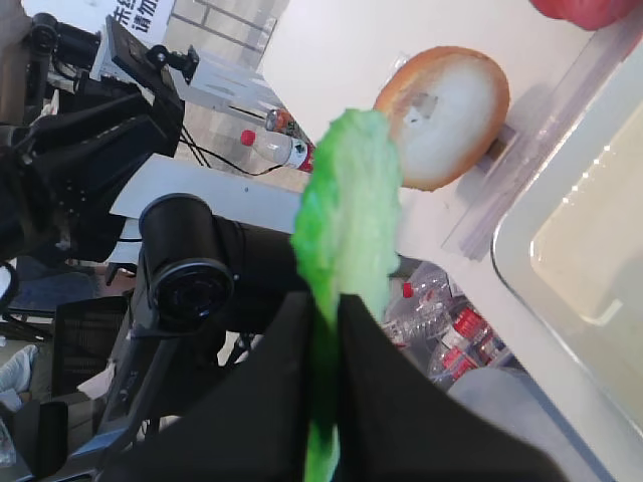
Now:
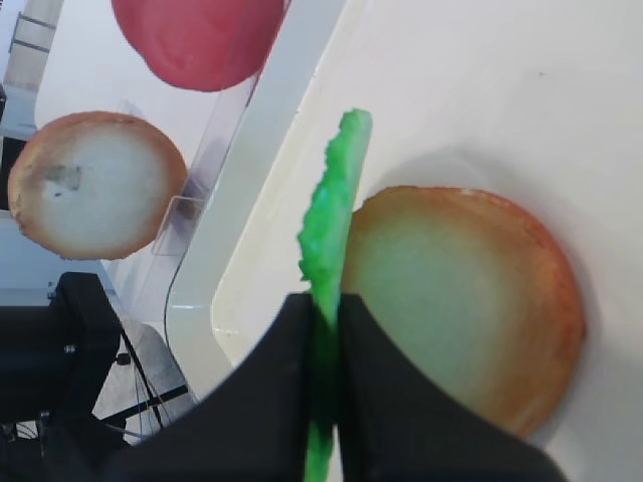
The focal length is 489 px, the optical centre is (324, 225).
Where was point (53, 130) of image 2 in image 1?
[429, 58]
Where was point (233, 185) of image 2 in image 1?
[591, 125]
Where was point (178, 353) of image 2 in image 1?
[508, 280]
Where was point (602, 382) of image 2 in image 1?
out of view
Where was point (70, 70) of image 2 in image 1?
[313, 26]
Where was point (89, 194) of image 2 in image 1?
[434, 124]
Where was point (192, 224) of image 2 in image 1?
[503, 166]
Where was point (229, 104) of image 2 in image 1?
[563, 51]
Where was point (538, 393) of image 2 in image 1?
out of view
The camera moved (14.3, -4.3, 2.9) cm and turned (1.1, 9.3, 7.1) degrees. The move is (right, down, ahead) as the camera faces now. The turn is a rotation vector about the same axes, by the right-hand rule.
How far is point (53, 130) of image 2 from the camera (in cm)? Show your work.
Same point in image 1: (429, 58)
Lens distortion: small
With the camera's turn undone = (429, 58) rotated by (-1.1, -9.3, -7.1) degrees = (328, 65)
Shift in x = 328 − 53 = 275 px
Pixels from centre = 328 − 324 = 4 px
Depth = (focal length × move right − pixels from centre × move ahead) ÷ shift = (489 × 14.3 − 4 × 2.9) ÷ 275 = (6992.7 − 11.6) ÷ 275 = 6981.1 ÷ 275 = 25.4 cm
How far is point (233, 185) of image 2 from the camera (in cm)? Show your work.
Same point in image 1: (591, 125)
Lens distortion: small
With the camera's turn undone = (591, 125) rotated by (-1.1, -9.3, -7.1) degrees = (483, 116)
Shift in x = 483 − 233 = 250 px
Pixels from centre = 483 − 324 = 159 px
Depth = (focal length × move right − pixels from centre × move ahead) ÷ shift = (489 × 14.3 − 159 × 2.9) ÷ 250 = (6992.7 − 461.1) ÷ 250 = 6531.6 ÷ 250 = 26.1 cm
